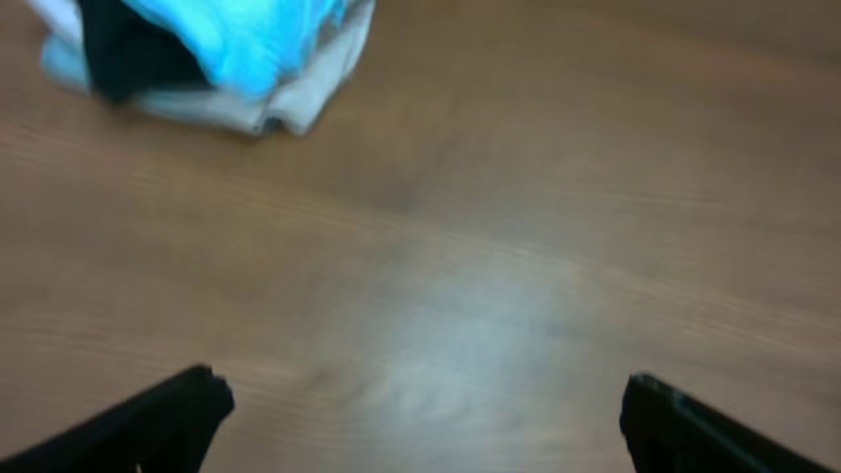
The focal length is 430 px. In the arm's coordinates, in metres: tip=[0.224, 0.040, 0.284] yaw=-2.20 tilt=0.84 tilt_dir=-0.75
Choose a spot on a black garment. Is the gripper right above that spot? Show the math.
Black garment: at (138, 57)
Where the gripper would land: (376, 401)
Error right in the image ≈ -0.222 m
Error up in the image ≈ 0.278 m
Image right, in the arm's axes = (cos(yaw), sin(yaw)) = (cos(-2.20), sin(-2.20)) = (-0.589, -0.808)
Image up, in the arm's axes = (-sin(yaw), cos(yaw)) = (0.808, -0.589)
Move = error right * image right + error up * image up = -0.222 * (-0.589, -0.808) + 0.278 * (0.808, -0.589) = (0.355, 0.016) m
Target = tip + move = (0.224, 0.040) + (0.355, 0.016) = (0.579, 0.056) m
Distance to move = sqrt(0.355^2 + 0.016^2) = 0.355 m
Lined up (within 0.02 m)? 0.355 >= 0.02, so no
